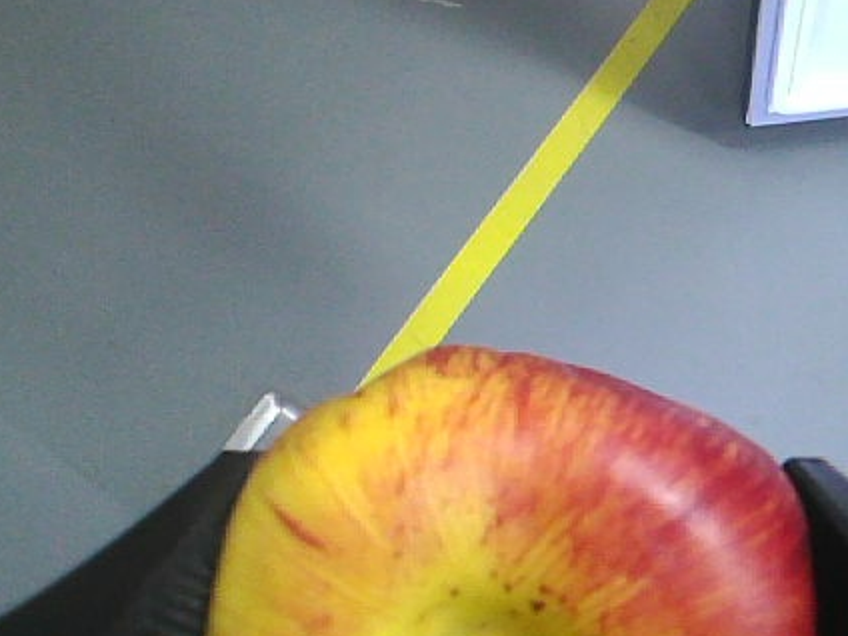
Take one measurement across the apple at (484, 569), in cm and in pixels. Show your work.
Real size ≈ 6.1 cm
Endpoints: (219, 569), (811, 569)
Size in pixels = 811 - 219 = 592 px
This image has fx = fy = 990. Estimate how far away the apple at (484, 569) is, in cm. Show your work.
Distance from the camera = focal length * real size / size in pixels = 990 * 6.1 / 592 = 10.2 cm
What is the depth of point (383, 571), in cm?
9.7
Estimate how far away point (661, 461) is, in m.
0.10
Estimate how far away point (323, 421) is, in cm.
10.7
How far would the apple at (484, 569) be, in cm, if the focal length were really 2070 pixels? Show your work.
Distance from the camera = focal length * real size / size in pixels = 2070 * 6.1 / 592 = 21.3 cm
